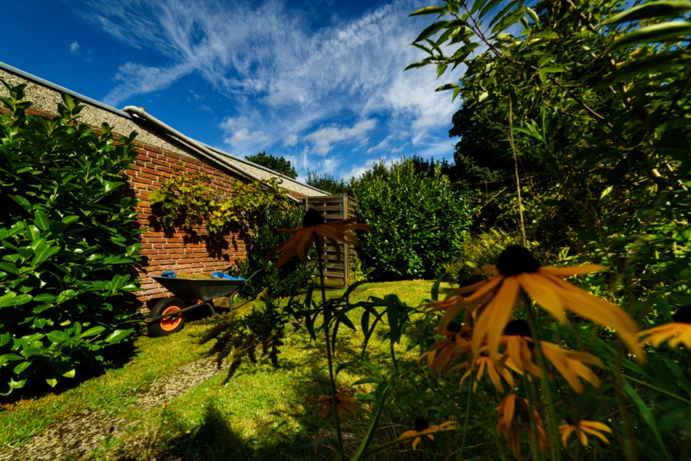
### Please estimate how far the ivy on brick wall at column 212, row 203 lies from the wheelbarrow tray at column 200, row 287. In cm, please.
About 106.9 centimetres

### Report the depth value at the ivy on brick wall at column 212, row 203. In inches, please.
About 142.2 inches

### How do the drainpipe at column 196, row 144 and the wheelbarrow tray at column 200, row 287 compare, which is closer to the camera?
The wheelbarrow tray

